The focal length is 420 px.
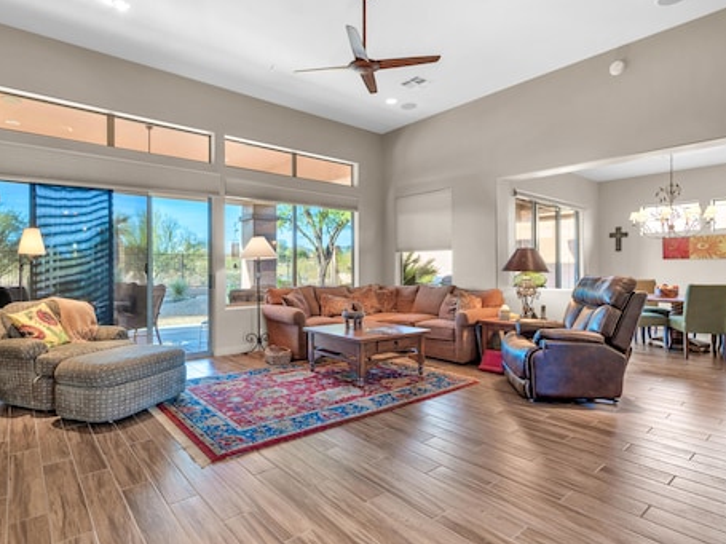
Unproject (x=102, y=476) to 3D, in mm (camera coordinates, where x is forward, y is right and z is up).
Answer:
(2266, -1429, -1119)

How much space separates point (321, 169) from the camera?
689cm

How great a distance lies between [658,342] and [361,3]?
21.8 feet

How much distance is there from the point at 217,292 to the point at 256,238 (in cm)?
91

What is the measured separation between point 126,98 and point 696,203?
965 cm

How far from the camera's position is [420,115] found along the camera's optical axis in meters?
6.78

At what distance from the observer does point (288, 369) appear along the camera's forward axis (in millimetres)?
4668

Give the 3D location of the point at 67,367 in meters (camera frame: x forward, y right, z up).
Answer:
(2.99, -2.14, -0.69)

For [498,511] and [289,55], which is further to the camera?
[289,55]

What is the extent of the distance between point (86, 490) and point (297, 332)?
3.02 m

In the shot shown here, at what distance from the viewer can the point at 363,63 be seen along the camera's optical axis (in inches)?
140

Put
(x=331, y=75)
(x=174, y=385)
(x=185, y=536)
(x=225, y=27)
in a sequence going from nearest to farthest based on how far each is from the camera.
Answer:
1. (x=185, y=536)
2. (x=174, y=385)
3. (x=225, y=27)
4. (x=331, y=75)

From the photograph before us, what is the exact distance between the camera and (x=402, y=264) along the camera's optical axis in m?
7.44

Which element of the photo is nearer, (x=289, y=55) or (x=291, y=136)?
(x=289, y=55)

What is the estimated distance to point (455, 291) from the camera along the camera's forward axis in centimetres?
600

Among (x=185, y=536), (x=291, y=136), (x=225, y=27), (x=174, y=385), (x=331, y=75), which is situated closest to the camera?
(x=185, y=536)

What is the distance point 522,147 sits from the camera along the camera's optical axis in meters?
5.65

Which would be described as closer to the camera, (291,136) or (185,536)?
(185,536)

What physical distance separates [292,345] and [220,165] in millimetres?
2598

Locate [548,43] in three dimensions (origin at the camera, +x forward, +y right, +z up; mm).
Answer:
(4631, 2021, 2503)

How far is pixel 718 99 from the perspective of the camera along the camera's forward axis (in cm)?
416

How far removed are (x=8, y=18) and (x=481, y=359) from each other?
20.2 ft

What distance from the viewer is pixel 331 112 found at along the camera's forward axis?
651 centimetres
